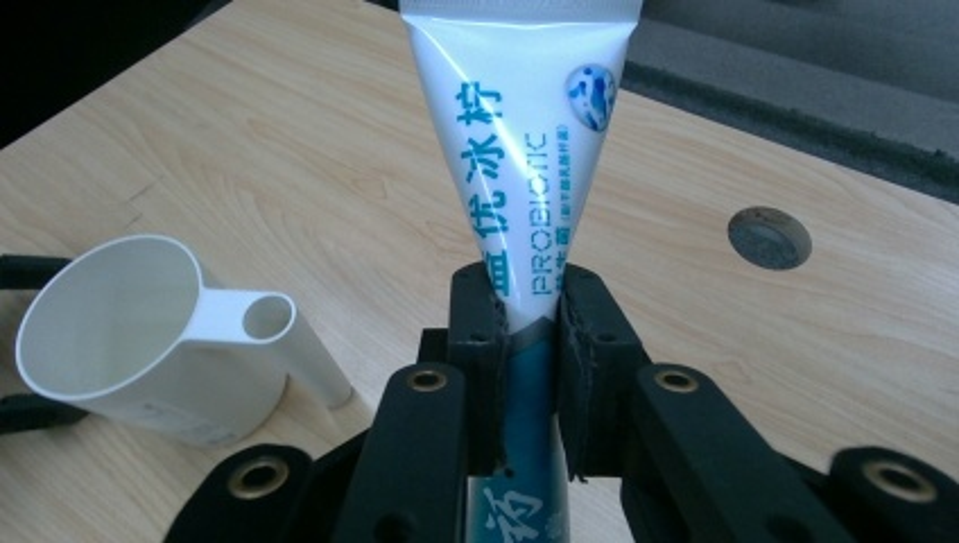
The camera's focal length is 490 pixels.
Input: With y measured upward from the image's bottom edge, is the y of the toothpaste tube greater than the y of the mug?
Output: yes
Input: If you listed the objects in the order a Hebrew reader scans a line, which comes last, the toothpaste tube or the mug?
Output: the mug
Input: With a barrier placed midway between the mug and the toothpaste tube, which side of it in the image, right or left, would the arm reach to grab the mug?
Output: left
